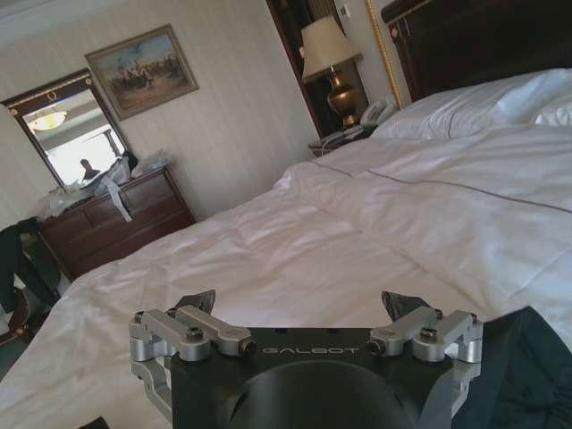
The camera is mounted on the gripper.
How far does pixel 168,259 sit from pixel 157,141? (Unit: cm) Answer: 239.0
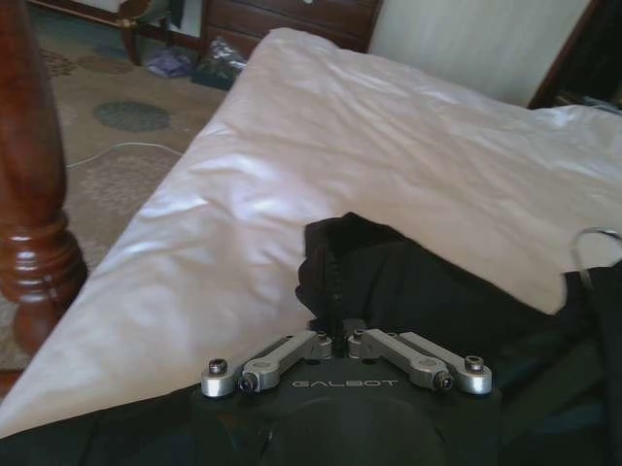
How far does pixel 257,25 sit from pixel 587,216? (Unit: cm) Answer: 253.9
